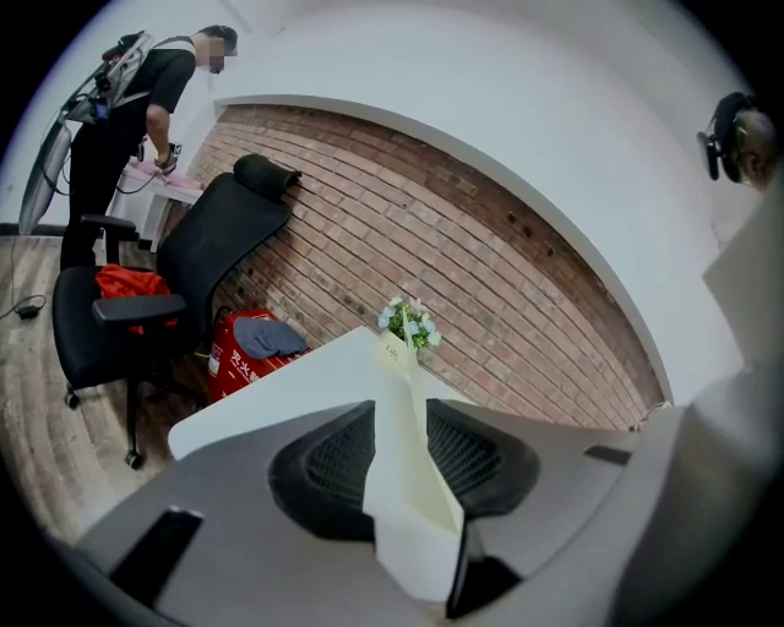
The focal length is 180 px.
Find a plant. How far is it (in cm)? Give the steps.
Pixel: (423, 332)
Opposite edges: (388, 306), (441, 338)
Span in the image = sqrt((441 - 388)**2 + (338 - 306)**2) = 62 px
Actual span ~ 17.1 cm
Depth = focal length * actual span / span in the image = 180 * 17.1 / 62 = 49.6 cm
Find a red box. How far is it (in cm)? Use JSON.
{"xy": [233, 371], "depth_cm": 56.3}
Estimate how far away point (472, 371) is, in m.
0.640
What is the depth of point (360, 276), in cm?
66.4
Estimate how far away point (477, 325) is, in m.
0.623
